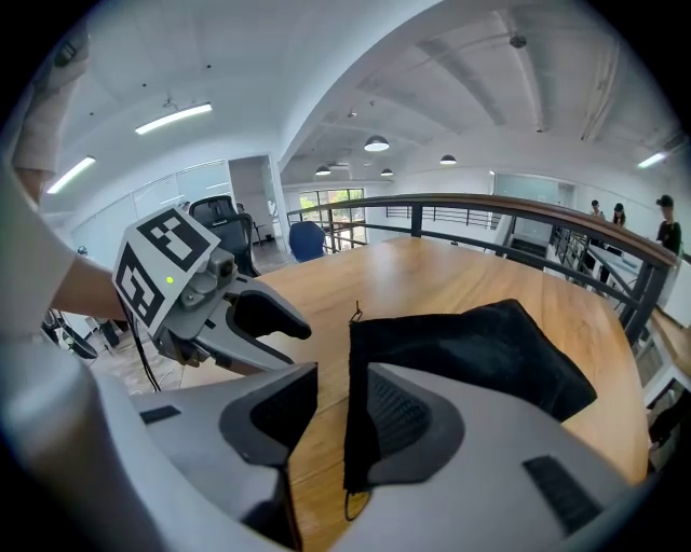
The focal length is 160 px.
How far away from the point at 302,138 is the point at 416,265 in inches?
109.92

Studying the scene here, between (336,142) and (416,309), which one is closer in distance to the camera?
(416,309)

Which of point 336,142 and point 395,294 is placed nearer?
point 395,294

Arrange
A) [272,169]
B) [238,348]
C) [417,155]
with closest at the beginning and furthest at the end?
1. [238,348]
2. [272,169]
3. [417,155]

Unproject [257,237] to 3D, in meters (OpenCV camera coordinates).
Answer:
(-2.986, -1.571, 5.189)

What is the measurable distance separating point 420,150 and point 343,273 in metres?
7.098

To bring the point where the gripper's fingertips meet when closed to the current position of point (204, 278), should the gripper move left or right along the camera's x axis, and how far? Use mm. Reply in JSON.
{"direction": "left", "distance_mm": 121}

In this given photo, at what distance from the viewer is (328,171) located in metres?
4.697

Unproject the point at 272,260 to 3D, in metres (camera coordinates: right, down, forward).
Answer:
(-1.743, -0.553, 3.813)

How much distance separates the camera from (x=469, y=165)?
3785mm

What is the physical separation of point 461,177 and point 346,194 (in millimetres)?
4297

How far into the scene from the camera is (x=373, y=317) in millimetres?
310

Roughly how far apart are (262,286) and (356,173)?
6924 mm

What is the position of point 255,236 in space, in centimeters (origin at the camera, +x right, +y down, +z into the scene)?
(-304.4, -160.0, 513.7)

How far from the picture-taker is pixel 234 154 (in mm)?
2405

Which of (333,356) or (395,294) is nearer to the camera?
(333,356)

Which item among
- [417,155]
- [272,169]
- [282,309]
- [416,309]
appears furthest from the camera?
[417,155]

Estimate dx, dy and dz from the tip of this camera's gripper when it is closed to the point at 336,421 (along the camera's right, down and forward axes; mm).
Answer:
(-1, 103, 45)

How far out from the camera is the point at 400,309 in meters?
0.321

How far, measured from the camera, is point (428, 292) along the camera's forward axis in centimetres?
36.2

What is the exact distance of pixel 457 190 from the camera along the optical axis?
14.681 ft

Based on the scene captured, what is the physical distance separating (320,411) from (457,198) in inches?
38.69

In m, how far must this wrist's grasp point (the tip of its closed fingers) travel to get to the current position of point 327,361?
0.141

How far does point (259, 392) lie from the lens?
0.201ft

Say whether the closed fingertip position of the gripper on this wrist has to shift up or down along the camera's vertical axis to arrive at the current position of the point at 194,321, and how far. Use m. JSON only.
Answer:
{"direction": "up", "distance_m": 0.021}

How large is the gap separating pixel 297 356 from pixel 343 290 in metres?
0.214

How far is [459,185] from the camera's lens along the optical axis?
435.6 centimetres
